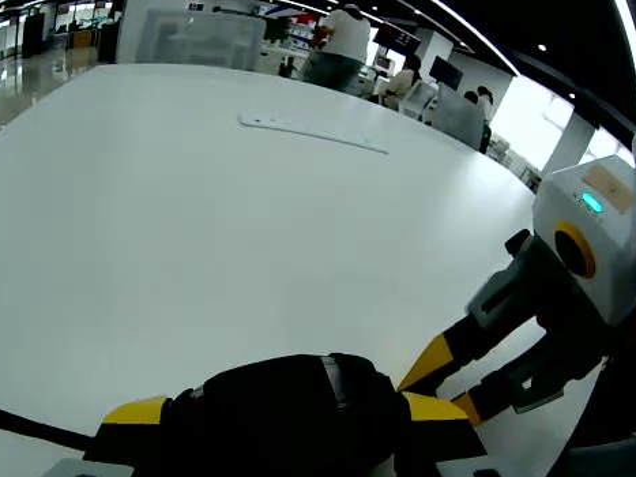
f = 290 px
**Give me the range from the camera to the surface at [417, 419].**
Along the camera's viewing axis, the surface at [417, 419] is 0.079 meters out.

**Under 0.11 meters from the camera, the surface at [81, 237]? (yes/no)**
no

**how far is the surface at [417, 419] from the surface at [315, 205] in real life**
Between the surface at [315, 205] and the surface at [417, 419], the distance is 0.258 meters.

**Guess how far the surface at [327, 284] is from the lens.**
Seen from the camera, the surface at [327, 284] lies at a depth of 0.230 meters.

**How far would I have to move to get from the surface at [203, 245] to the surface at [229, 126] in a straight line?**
In the real scene, the surface at [203, 245] and the surface at [229, 126] are separated by 0.285 meters, point to point.

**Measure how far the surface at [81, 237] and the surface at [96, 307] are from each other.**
The actual distance between the surface at [81, 237] and the surface at [96, 307] is close to 0.072 meters.

